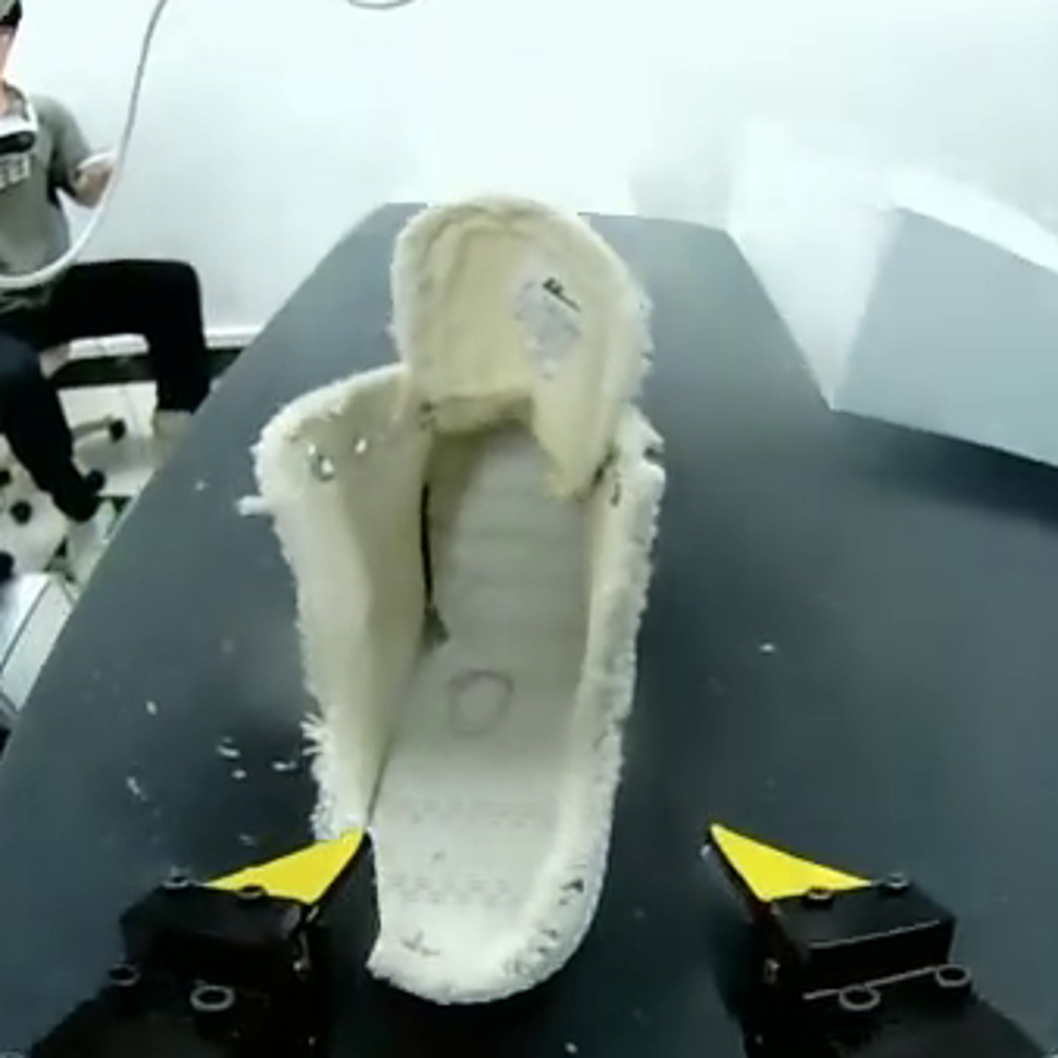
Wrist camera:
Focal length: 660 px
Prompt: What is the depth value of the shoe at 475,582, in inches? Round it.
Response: Depth: 10 inches.

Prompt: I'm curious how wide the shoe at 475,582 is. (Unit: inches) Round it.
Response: 3 inches, roughly.

